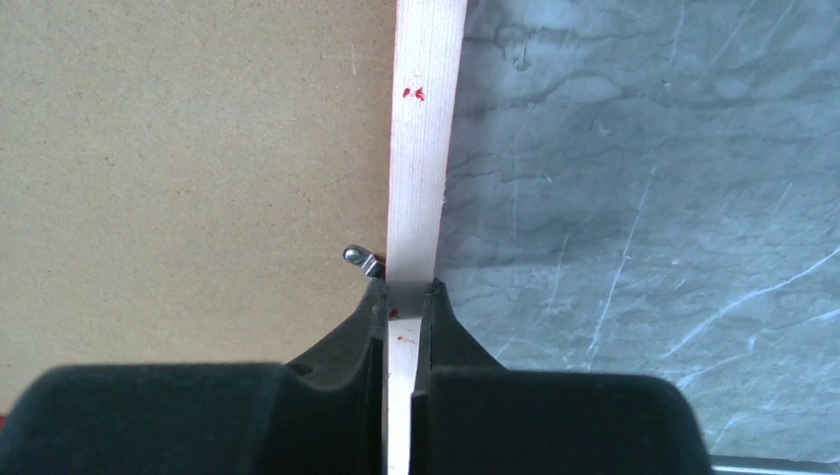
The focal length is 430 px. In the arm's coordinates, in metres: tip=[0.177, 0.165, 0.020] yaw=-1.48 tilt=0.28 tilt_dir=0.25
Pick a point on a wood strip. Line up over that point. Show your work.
Wood strip: at (415, 197)
Spot straight below the gripper: (414, 266)
Offset right in the picture ≈ 0.002 m
Offset up in the picture ≈ 0.038 m
Picture right, in the arm's axes = (cos(yaw), sin(yaw)) = (cos(-1.48), sin(-1.48)) = (0.091, -0.996)
Picture up, in the arm's axes = (-sin(yaw), cos(yaw)) = (0.996, 0.091)
Move = offset right · picture right + offset up · picture up = 0.002 · (0.091, -0.996) + 0.038 · (0.996, 0.091) = (0.038, 0.001) m
Goal = tip + move = (0.177, 0.165) + (0.038, 0.001) = (0.215, 0.166) m
Length of the move = √(0.038² + 0.001²) = 0.038 m
Lined up already (within 0.02 m)? 0.038 ≥ 0.02, so no
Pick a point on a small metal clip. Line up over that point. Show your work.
Small metal clip: at (357, 254)
Spot straight below the gripper: (414, 266)
Offset right in the picture ≈ -0.020 m
Offset up in the picture ≈ 0.007 m
Picture right, in the arm's axes = (cos(yaw), sin(yaw)) = (cos(-1.48), sin(-1.48)) = (0.091, -0.996)
Picture up, in the arm's axes = (-sin(yaw), cos(yaw)) = (0.996, 0.091)
Move = offset right · picture right + offset up · picture up = -0.020 · (0.091, -0.996) + 0.007 · (0.996, 0.091) = (0.005, 0.021) m
Goal = tip + move = (0.177, 0.165) + (0.005, 0.021) = (0.182, 0.186) m
Length of the move = √(0.005² + 0.021²) = 0.022 m
Lined up already (within 0.02 m)? 0.022 ≥ 0.02, so no
